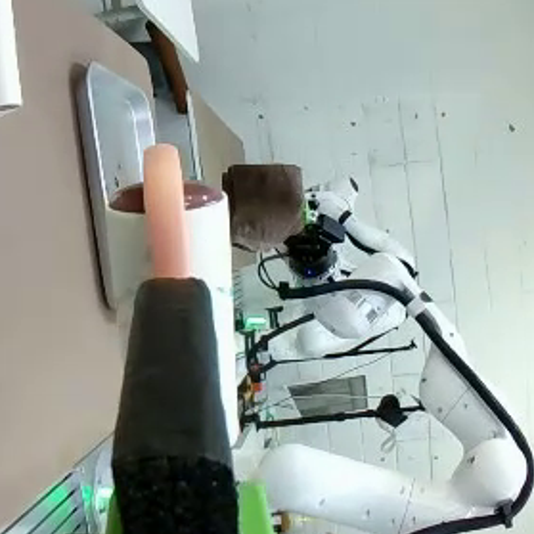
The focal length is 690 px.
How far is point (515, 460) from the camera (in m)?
1.02
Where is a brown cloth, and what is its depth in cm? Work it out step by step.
Position in the image: (265, 192)
Endpoints: (262, 165), (262, 249)
Span in the image = 249 - 165 = 84 px
True span ≈ 12.7 cm
Distance = focal length * true span / span in the image = 690 * 12.7 / 84 = 104.3 cm
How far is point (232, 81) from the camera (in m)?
4.06
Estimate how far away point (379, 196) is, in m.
3.94
